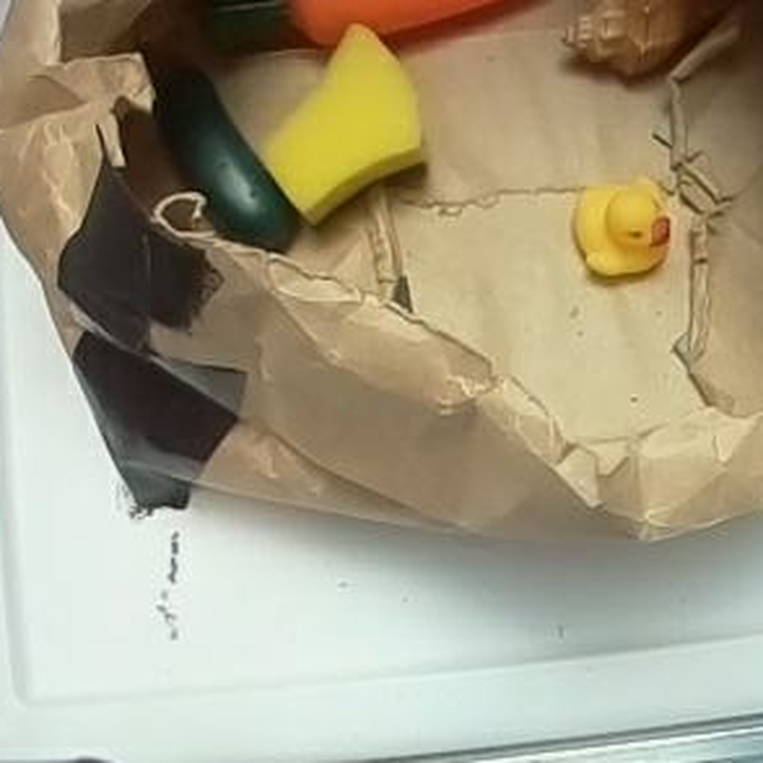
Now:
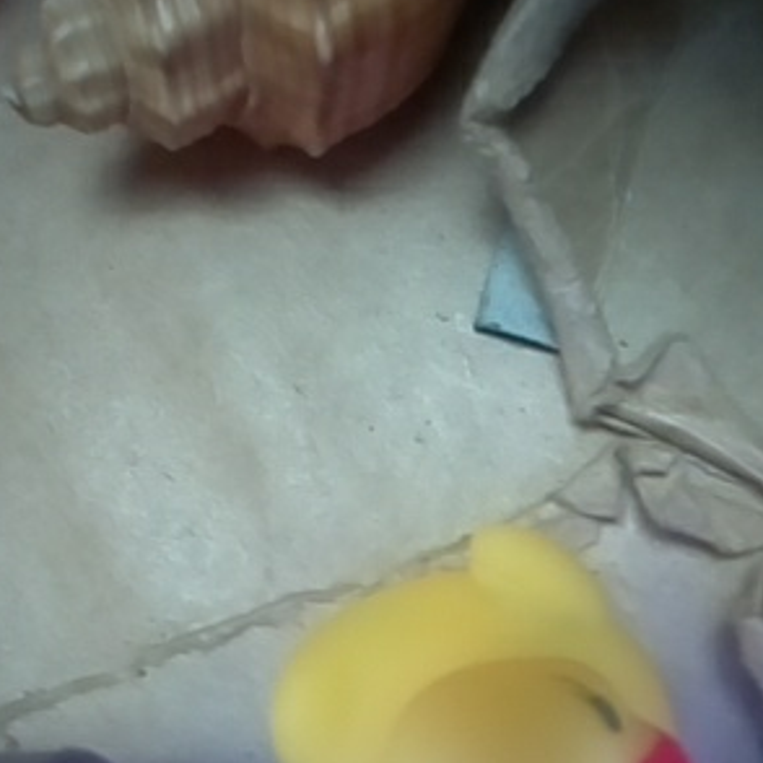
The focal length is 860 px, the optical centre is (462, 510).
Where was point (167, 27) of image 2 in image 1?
[608, 34]
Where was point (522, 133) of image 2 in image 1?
[682, 85]
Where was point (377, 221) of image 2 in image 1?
[636, 98]
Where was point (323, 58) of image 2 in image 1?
[640, 52]
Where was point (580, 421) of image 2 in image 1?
[671, 165]
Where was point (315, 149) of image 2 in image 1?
[628, 73]
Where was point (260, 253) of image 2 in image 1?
[601, 96]
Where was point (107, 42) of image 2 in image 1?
[593, 32]
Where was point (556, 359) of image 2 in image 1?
[671, 148]
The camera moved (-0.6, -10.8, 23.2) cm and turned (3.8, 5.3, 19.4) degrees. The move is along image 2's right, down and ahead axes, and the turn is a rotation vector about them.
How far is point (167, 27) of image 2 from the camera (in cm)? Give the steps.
Same point in image 1: (608, 34)
Lens distortion: too large to triangulate
Depth by eye ~ 6.8 cm
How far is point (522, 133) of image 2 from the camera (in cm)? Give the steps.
Same point in image 1: (682, 85)
Lens distortion: too large to triangulate
Depth by eye ~ 8.4 cm
